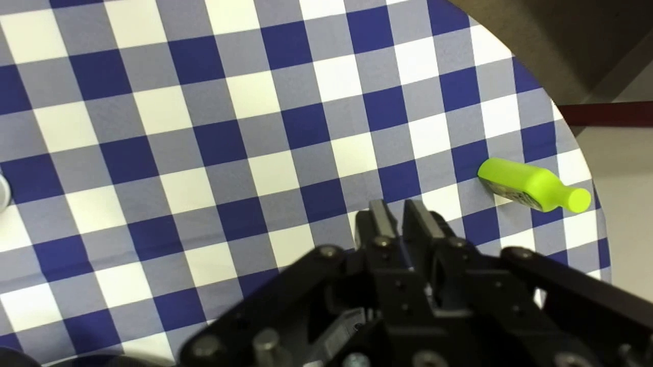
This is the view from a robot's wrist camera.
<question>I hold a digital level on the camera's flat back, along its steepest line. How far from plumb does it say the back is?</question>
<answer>Approx. 76°.</answer>
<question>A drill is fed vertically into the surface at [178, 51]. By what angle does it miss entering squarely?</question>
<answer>Approx. 0°.</answer>
